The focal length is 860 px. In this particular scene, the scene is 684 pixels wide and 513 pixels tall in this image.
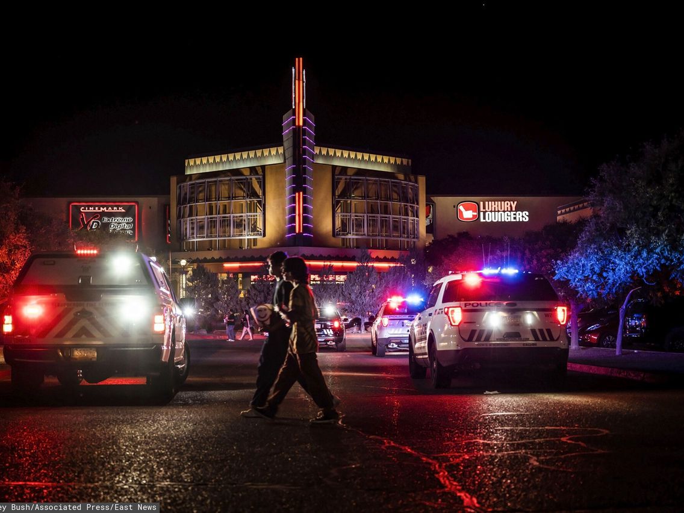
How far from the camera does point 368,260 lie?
61584mm

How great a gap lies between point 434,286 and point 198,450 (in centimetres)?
871

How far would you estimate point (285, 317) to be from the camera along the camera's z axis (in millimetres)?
9480

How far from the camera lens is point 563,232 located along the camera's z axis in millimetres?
54422

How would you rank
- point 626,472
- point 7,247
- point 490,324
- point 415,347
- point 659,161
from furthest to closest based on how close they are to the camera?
point 7,247
point 659,161
point 415,347
point 490,324
point 626,472

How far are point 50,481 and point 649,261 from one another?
56.9 feet

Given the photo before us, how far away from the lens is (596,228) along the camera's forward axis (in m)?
23.1

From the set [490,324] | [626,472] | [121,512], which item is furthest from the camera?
[490,324]

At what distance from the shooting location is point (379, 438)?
8178 millimetres

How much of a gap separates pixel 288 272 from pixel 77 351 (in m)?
3.46

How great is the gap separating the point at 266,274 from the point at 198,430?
57521mm

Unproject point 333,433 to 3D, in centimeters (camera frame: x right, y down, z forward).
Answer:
(-9, 176, 853)

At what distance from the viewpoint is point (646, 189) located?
774 inches

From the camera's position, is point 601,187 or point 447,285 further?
point 601,187

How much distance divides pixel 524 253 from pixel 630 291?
18240 mm

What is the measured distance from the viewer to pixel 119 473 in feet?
21.0

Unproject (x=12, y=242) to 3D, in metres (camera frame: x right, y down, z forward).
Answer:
(-9.26, -0.38, 24.15)

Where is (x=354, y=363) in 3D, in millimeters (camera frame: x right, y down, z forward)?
(313, 2713, 21764)

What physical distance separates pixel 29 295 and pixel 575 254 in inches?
673

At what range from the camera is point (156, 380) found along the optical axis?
1164 cm

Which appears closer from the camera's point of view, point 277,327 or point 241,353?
point 277,327

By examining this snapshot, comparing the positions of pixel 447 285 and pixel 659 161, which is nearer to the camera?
pixel 447 285

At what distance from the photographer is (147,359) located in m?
11.3
